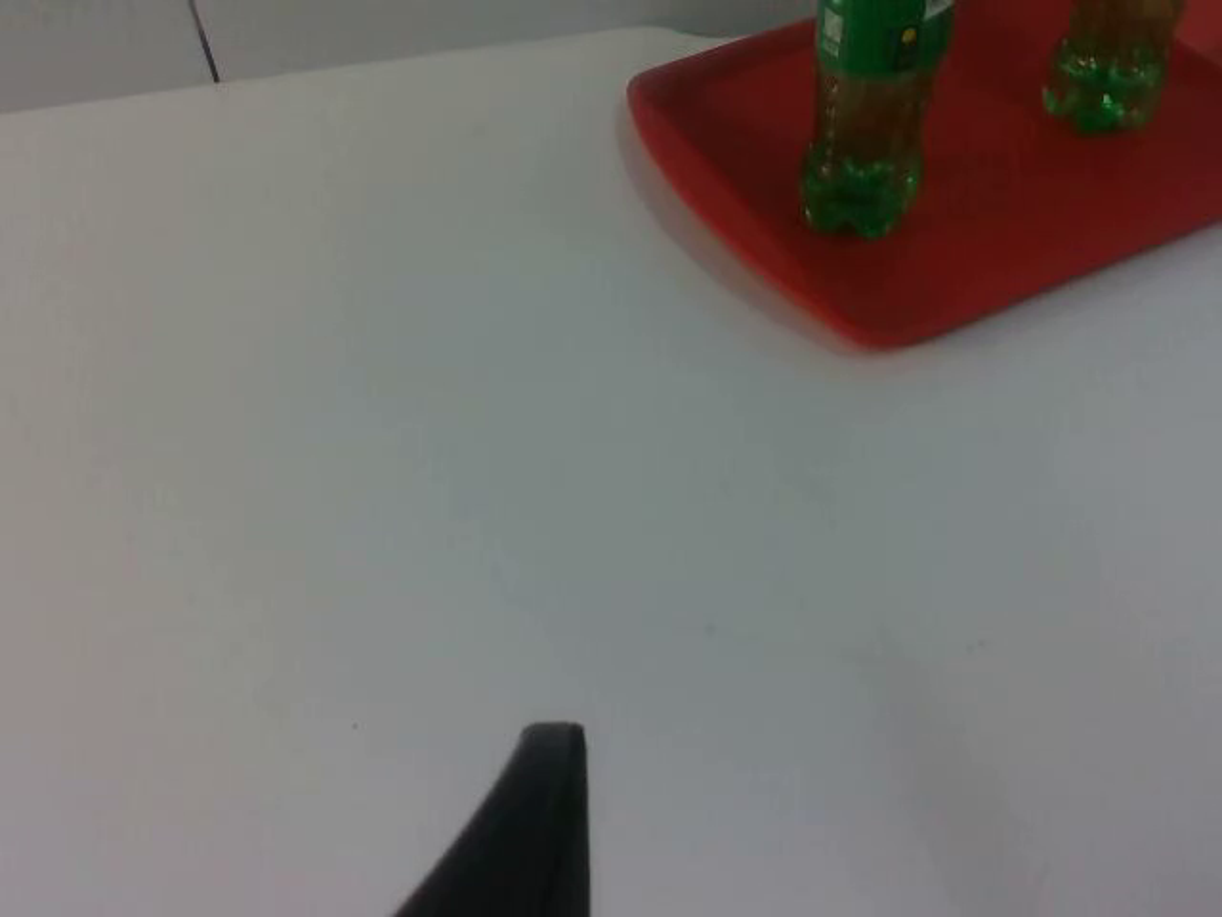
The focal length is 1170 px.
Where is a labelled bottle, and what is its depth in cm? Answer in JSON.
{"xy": [869, 115], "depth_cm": 55.5}
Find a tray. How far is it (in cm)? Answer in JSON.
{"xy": [955, 251], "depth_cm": 60.0}
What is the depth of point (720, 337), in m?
0.572
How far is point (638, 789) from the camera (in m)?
0.423
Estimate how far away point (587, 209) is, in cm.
63.9
